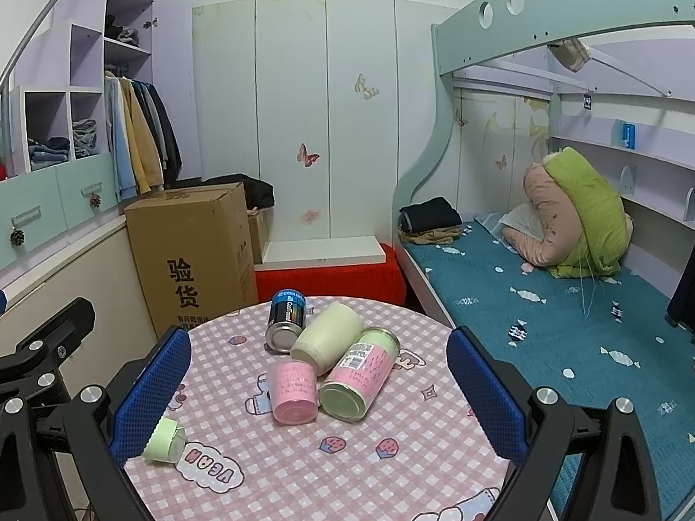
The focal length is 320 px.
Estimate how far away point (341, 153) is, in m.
1.730
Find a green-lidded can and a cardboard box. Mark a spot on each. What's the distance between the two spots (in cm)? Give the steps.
Green-lidded can: pixel (357, 377), depth ~ 35.7 cm
Cardboard box: pixel (260, 217), depth ~ 162.2 cm
Difference in the image plane ~ 43.9 cm
Depth difference = 162.2 - 35.7 = 126.5 cm
Total distance = sqrt(difference in the image plane**2 + depth difference**2) = sqrt(43.9**2 + 126.5**2) = 133.9 cm
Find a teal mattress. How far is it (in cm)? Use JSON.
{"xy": [501, 303], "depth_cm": 103.5}
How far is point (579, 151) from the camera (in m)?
1.344
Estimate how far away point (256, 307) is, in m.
0.644
